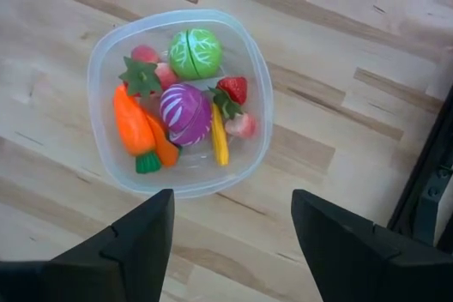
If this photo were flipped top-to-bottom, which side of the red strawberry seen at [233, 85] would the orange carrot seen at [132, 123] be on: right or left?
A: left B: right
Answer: A
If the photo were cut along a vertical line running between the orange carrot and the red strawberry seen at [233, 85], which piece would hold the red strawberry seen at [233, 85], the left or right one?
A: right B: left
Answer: A
